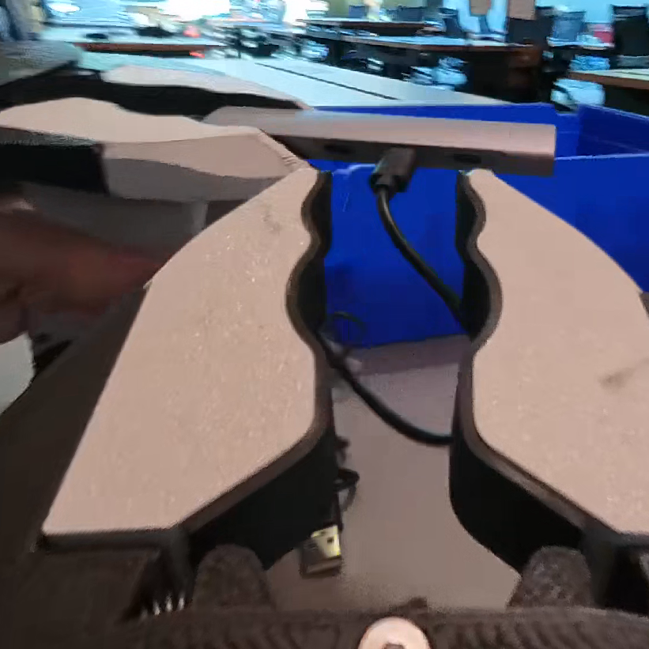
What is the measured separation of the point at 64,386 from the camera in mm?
85

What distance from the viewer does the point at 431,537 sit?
0.23 m

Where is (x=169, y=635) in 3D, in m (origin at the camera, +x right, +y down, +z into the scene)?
(-0.012, 0.024, 0.058)

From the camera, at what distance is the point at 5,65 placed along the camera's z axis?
0.690ft

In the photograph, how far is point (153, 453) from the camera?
0.08m

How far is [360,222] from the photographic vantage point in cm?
30.5

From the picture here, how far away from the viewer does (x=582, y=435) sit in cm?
7.3

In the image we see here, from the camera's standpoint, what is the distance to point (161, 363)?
86 mm

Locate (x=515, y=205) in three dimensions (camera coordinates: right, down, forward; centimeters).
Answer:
(3.5, -2.2, 10.9)

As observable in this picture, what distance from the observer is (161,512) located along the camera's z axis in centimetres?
7.1

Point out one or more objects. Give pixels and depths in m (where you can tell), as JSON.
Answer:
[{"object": "grey hub", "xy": [423, 135], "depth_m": 0.167}, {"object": "black cable", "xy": [396, 234]}, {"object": "blue bin", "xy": [620, 197], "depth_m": 0.332}]
